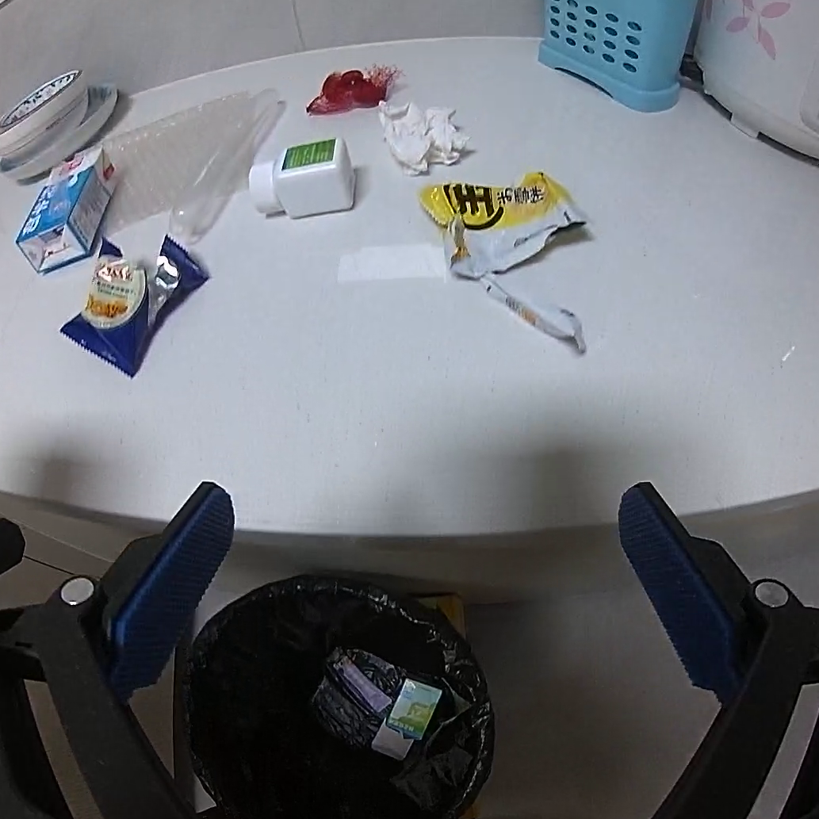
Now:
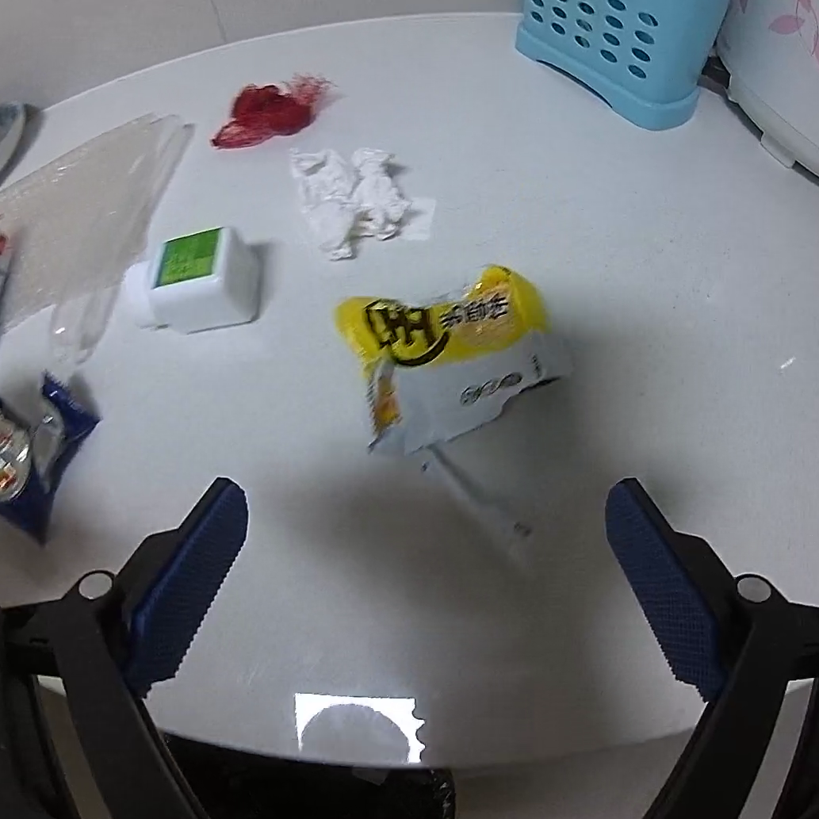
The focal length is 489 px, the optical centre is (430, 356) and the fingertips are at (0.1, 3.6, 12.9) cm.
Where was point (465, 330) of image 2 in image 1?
[514, 207]
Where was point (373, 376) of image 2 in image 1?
[449, 231]
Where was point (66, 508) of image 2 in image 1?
[166, 344]
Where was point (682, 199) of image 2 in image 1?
[667, 152]
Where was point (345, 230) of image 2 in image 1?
[424, 151]
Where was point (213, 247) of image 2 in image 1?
[331, 147]
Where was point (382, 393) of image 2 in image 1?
[456, 240]
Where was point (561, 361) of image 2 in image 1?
[584, 216]
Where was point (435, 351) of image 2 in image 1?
[493, 220]
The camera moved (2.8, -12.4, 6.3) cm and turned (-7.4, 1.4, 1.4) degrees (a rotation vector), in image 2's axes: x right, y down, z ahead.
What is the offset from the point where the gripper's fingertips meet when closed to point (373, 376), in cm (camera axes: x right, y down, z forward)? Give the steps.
Same point in image 1: (449, 231)
Lens distortion: small
Corrected for the turn = (449, 231) rotated by (7.4, -1.4, -1.4) degrees = (434, 161)
Shift in y = 161 - 376 = -215 px
Pixels from centre = 161 - 356 = -195 px
Depth = (focal length * move down - pixels from centre * move ahead) / shift = (489 * (-12.4) - (-195) * 6.3) / (-215) = (-6063.6 - (-1228.5)) / (-215) = -4835.1 / (-215) = 22.5 cm
Right of the camera = (x - centre x) * depth / focal length = (373 - 430) * 22.5 / 489 = -2.6 cm
Down from the camera = (y - centre y) * depth / focal length = (376 - 356) * 22.5 / 489 = 0.9 cm
From the fingertips = (right, down, depth) - fingertips = (-2.6, 0.9, 22.5) - (0.1, 3.6, 12.9) = (-2.7, -2.7, 9.6) cm
Would closing now pinch that exact spot? no
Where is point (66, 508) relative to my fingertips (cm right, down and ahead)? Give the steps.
Same point in image 1: (166, 344)
Lens distortion: too large to triangulate
Depth ≈ 20.6 cm
Right of the camera ≈ -20.2 cm
Down from the camera ≈ 8.5 cm
From the fingertips = (right, down, depth) - fingertips = (-20.2, 8.5, 20.6) - (0.1, 3.6, 12.9) = (-20.3, 4.9, 7.7) cm
Would closing now pinch that exact spot? no
